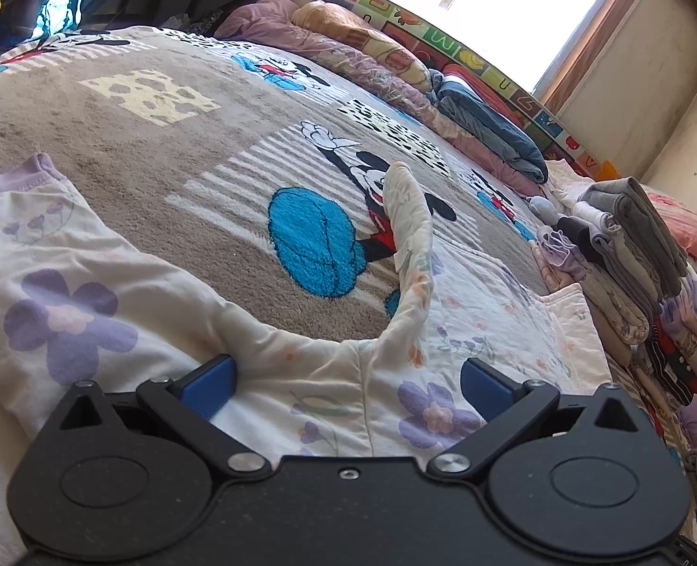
> Tell me how far into the scene the spot at pixel (x=94, y=285) sits, measured from the camera. Answer in cm.
11.3
> Tell me how far into the scene the spot at pixel (x=135, y=94) sits, measured from the camera. Answer in cm.
27.7
> Tell me how far into the scene the spot at pixel (x=605, y=270) sits, measured from the camera. Answer in cm.
45.2
> Tell me how far into the scene the spot at pixel (x=169, y=174) sits, measured from the camera. Answer in cm.
21.2
